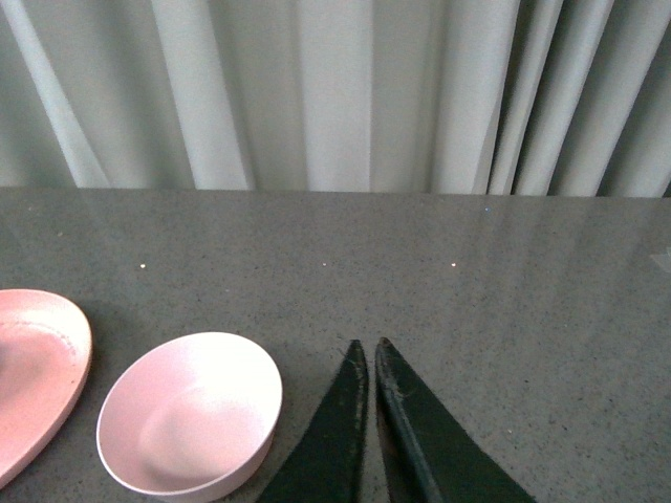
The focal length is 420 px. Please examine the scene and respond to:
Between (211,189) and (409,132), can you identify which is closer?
(409,132)

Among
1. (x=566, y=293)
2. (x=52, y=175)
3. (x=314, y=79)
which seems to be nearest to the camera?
(x=566, y=293)

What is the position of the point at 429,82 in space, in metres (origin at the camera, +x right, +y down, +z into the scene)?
(0.118, -0.220, 0.525)

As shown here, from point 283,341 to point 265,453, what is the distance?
11.9 centimetres

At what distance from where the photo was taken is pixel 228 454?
29.8 cm

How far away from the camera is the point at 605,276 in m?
0.461

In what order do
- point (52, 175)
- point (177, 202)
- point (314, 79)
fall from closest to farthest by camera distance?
point (314, 79)
point (177, 202)
point (52, 175)

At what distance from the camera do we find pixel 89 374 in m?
0.357

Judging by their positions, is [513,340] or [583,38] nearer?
[513,340]

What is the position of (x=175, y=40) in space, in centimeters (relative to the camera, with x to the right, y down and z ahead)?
(-19.5, -26.4, 50.5)

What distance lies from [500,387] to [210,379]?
0.787 ft

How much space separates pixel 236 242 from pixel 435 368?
0.956ft

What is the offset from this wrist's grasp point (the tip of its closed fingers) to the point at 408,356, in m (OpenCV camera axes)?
(0.056, 0.066, 0.269)

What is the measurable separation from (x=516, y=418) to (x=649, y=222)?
0.402 meters

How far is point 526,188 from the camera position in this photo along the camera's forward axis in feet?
1.979

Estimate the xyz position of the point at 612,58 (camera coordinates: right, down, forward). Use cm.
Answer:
(32.2, -23.1, 48.1)

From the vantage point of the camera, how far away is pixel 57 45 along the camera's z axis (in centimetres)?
50.6

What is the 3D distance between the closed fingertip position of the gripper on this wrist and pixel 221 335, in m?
0.259

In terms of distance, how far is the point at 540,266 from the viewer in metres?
0.477

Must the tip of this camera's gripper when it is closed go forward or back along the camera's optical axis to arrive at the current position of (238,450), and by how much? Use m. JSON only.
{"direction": "forward", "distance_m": 0.199}

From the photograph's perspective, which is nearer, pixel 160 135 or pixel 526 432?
pixel 526 432

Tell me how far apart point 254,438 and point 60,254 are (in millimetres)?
372

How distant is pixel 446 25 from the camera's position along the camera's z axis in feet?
1.583

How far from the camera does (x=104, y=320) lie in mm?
413

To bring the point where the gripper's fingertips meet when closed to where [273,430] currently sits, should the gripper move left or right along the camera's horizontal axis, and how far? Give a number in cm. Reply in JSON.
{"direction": "left", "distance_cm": 4.9}

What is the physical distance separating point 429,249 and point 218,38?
1.193 ft

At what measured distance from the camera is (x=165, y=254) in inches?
19.96
